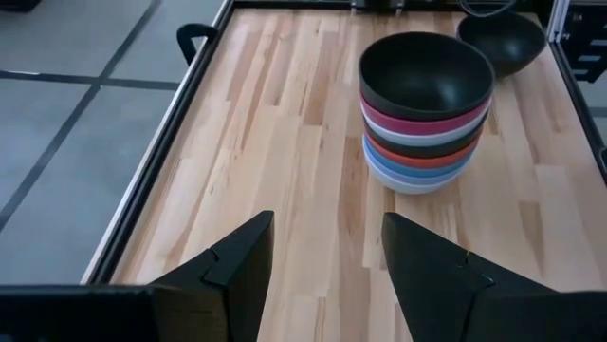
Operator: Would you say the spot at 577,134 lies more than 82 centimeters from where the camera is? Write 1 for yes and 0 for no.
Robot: 0
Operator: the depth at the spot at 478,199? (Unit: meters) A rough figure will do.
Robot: It's roughly 0.47 meters from the lens.
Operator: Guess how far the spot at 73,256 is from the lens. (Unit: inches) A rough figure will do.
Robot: About 55 inches.
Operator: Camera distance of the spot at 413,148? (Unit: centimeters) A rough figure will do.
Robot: Roughly 35 centimeters from the viewpoint.
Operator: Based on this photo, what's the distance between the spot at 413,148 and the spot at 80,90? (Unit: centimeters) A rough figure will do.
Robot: Close to 239 centimeters.
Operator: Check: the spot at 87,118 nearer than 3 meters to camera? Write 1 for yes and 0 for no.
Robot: 1
